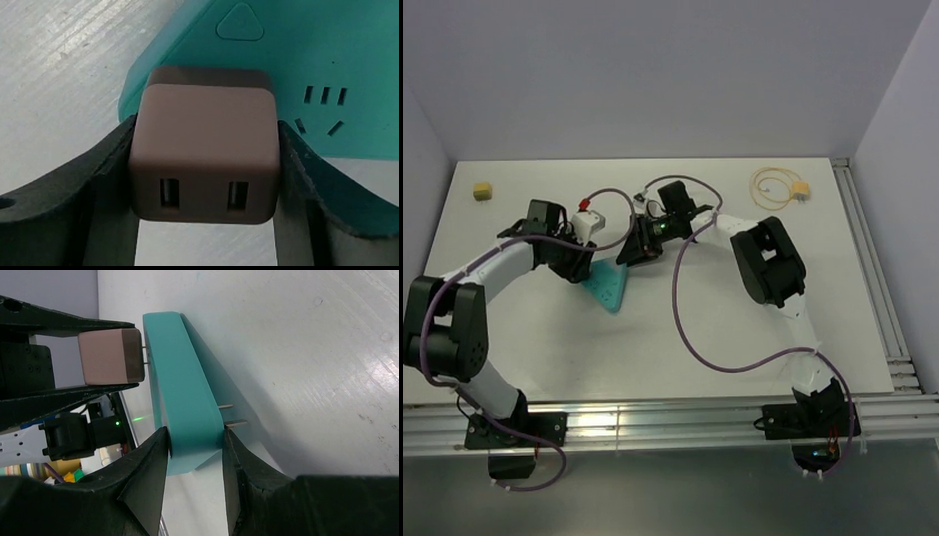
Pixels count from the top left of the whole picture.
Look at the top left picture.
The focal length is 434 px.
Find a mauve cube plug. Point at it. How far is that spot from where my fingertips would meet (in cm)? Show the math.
Where the fingertips would meet: pixel (212, 128), depth ~ 14.9 cm
Mauve cube plug: pixel (203, 124), depth ~ 11.8 cm
Forward = object depth - fingertip depth = 11.8 - 14.9 = -3.1 cm
Right of the fingertips ~ -0.1 cm
Down from the fingertips ~ -0.5 cm
Total distance = sqrt(forward**2 + right**2 + down**2) = sqrt((-3.1)**2 + (-0.1)**2 + (-0.5)**2) = 3.1 cm
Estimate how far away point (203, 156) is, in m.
0.11
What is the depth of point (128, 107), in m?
0.15
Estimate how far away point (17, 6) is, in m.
0.18
